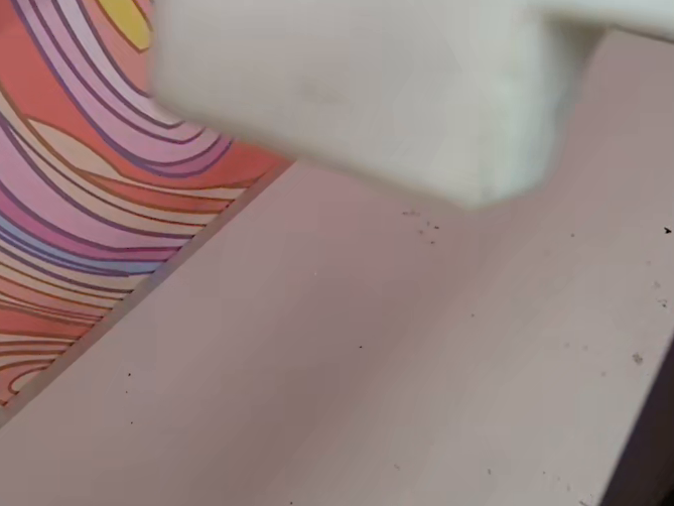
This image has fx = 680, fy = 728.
[INFO] distance between the point at (533, 5) and the point at (422, 140) (millimeters): 10
[INFO] the point at (163, 30) distance from the point at (211, 345) (millimeters): 570
[INFO] nearer to lens (the point at (131, 1) / the point at (163, 30)): point at (163, 30)
[INFO] the point at (117, 93) range from camera (millimeters): 603
[INFO] d(the point at (362, 425), the point at (131, 1)) (millimeters): 389
[INFO] the point at (211, 345) observed depth (millimeters): 600
[INFO] camera depth of the point at (362, 425) (millimeters): 517
[INFO] the point at (533, 5) distance to camera (millimeters): 42
